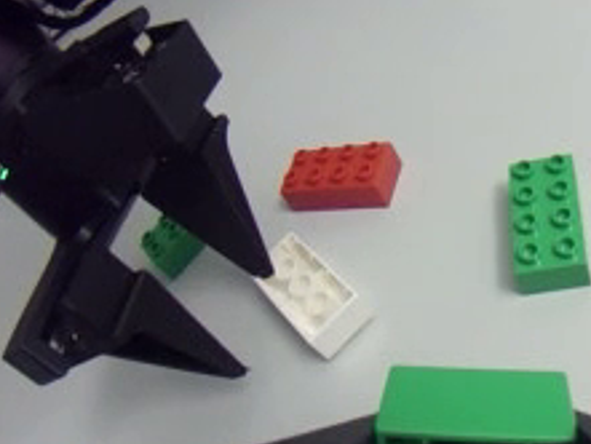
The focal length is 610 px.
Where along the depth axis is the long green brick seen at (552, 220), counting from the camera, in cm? Estimated at 24.5cm.
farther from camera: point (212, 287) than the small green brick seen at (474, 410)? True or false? True.
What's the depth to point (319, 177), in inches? It's about 13.2in away.
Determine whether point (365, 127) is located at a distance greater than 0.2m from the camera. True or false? True.
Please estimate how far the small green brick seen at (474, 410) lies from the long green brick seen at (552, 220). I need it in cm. Just about 17.7cm.
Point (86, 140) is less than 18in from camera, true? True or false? True.
